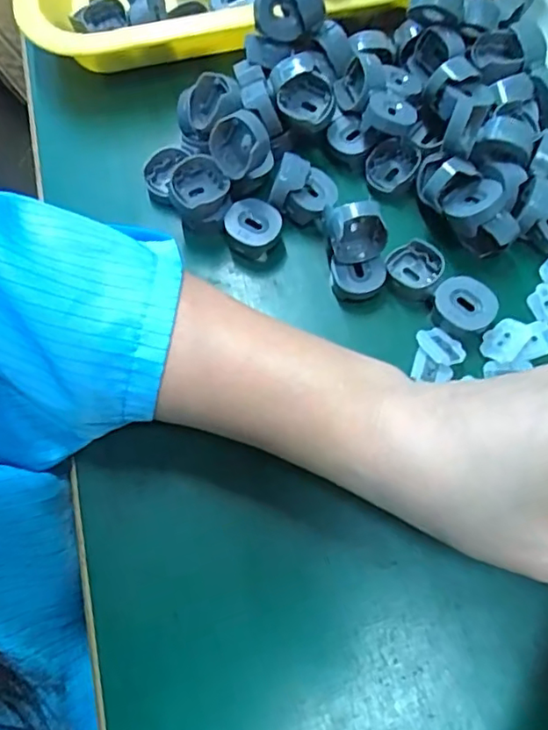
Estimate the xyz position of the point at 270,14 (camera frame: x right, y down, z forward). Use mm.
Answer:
(-2, -178, 287)

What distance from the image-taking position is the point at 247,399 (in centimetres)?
20.1

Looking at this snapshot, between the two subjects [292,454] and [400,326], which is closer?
[292,454]

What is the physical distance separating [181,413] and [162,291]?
0.157ft

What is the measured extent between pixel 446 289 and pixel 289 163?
98 mm

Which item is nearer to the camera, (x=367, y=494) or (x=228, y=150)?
(x=367, y=494)

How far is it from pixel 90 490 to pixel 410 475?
0.142m

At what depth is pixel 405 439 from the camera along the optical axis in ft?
0.621

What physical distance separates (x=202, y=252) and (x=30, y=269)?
4.48 inches

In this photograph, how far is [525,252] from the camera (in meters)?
0.282

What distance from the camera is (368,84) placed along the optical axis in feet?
0.949

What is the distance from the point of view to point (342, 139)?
300 mm

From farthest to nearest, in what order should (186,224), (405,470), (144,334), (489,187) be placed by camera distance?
(186,224) > (489,187) > (144,334) > (405,470)

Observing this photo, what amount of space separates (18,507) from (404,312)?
0.625 ft

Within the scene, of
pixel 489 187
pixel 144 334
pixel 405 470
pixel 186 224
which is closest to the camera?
pixel 405 470

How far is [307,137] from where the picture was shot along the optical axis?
0.306 meters

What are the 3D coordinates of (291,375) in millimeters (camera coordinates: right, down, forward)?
(6, 4, 202)

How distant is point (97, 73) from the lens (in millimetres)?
338

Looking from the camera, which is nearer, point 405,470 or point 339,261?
point 405,470

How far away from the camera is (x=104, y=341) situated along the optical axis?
8.05 inches

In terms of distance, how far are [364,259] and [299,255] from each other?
1.50 inches

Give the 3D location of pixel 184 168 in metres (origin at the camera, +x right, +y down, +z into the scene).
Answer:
(-0.043, -0.096, 0.276)

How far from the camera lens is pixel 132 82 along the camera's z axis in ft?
1.120
